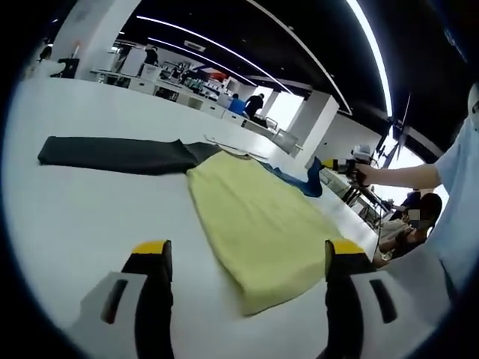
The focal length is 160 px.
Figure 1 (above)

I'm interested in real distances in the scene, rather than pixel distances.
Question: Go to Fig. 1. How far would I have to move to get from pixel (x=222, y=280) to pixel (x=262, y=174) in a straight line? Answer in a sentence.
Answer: The Euclidean distance from pixel (x=222, y=280) to pixel (x=262, y=174) measures 34 cm.

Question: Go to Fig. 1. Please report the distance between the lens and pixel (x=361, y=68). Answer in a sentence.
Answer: Along the camera's viewing axis, pixel (x=361, y=68) is 192 cm out.

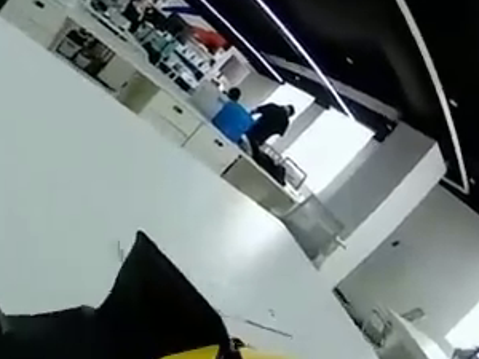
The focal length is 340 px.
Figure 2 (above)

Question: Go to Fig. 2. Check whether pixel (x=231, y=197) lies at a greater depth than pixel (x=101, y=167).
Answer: Yes.

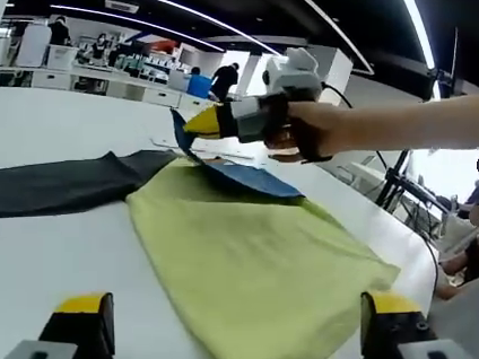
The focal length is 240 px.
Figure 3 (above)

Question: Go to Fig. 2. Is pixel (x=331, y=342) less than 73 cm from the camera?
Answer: Yes.

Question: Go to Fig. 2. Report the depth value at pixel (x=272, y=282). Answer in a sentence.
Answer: Measured from the camera, pixel (x=272, y=282) is 60 cm away.

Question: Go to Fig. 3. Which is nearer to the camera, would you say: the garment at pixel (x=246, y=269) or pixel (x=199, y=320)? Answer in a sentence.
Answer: When the garment at pixel (x=246, y=269) and pixel (x=199, y=320) are compared by distance to the camera, the closer is pixel (x=199, y=320).

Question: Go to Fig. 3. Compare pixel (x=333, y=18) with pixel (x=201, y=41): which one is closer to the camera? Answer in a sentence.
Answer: Of pixel (x=333, y=18) and pixel (x=201, y=41), the one in front from the camera's view is pixel (x=333, y=18).

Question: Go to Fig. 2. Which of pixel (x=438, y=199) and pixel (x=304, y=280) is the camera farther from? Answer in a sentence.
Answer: Checking pixel (x=438, y=199) against pixel (x=304, y=280), the farther from the camera turns out to be pixel (x=438, y=199).

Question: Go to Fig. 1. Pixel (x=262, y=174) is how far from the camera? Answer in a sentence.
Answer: The distance from the camera to pixel (x=262, y=174) is 45 cm.

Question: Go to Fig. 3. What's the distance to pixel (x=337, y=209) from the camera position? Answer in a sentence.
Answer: Measured from the camera, pixel (x=337, y=209) is 54 cm away.

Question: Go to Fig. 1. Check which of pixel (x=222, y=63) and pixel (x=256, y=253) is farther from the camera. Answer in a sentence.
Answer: Of pixel (x=222, y=63) and pixel (x=256, y=253), the one sitting further away is pixel (x=222, y=63).

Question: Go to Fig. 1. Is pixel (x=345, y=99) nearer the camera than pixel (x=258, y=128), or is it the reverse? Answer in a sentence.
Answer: Between pixel (x=345, y=99) and pixel (x=258, y=128), the lens is nearest to pixel (x=258, y=128).

